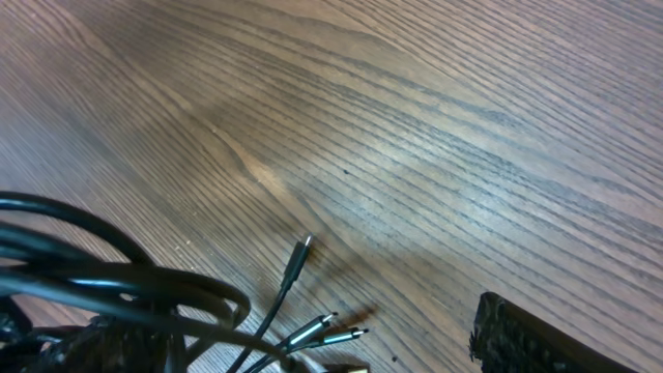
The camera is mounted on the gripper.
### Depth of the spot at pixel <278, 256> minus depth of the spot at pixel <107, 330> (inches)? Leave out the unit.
6.8

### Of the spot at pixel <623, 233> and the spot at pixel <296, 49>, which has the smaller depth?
spot at pixel <623, 233>

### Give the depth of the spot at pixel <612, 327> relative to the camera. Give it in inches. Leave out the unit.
7.4

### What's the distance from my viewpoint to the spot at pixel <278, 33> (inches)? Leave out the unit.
10.0

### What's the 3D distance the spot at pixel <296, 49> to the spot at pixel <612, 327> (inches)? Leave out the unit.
10.4

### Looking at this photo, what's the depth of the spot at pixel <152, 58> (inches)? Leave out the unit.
11.1

